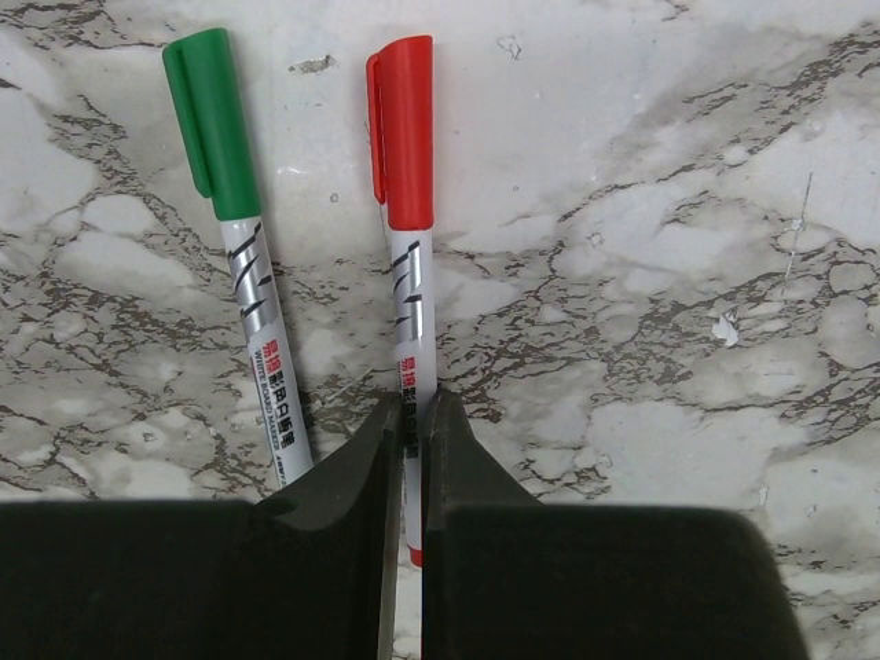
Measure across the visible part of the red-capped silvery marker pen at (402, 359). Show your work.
Actual size ≈ 11.0 cm
Endpoints: (399, 40), (405, 538)
Size in the image = sqrt((405 - 399)^2 + (538 - 40)^2) = 498 px
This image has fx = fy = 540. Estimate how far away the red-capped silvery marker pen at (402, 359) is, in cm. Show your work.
Depth = focal length * actual size / size in the image = 540 * 11.0 / 498 = 11.9 cm
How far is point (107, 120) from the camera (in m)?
0.130
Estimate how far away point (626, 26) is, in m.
0.125
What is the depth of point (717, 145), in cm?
13.3
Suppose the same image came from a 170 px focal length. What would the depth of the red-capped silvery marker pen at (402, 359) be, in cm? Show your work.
Depth = focal length * actual size / size in the image = 170 * 11.0 / 498 = 3.8 cm
